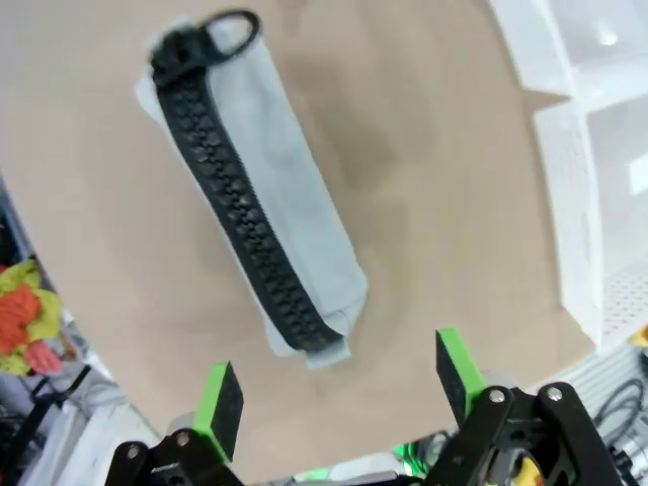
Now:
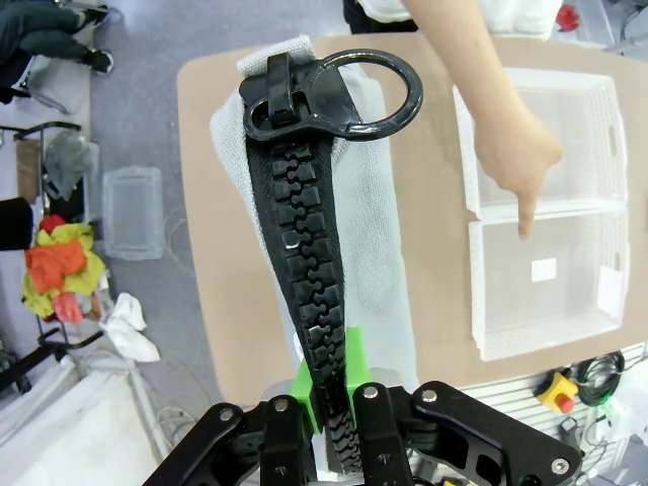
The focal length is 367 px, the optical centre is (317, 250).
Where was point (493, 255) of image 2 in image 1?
[594, 162]
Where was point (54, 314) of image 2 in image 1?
[31, 369]
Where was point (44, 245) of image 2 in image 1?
out of view
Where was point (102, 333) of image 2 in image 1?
[89, 367]
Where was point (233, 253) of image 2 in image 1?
[141, 293]
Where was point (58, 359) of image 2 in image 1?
[59, 408]
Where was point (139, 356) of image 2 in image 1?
hidden
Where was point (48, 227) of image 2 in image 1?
out of view
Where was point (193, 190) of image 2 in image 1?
[35, 203]
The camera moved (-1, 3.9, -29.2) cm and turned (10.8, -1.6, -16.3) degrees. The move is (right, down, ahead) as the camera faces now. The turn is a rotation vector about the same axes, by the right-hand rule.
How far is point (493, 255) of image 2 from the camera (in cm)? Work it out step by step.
Match in image 1: (594, 162)
Lens distortion: too large to triangulate
Depth by eye ≈ 56.7 cm
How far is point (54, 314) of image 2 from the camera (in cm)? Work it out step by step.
Match in image 1: (31, 369)
Lens distortion: too large to triangulate
Depth by eye ≈ 127.9 cm
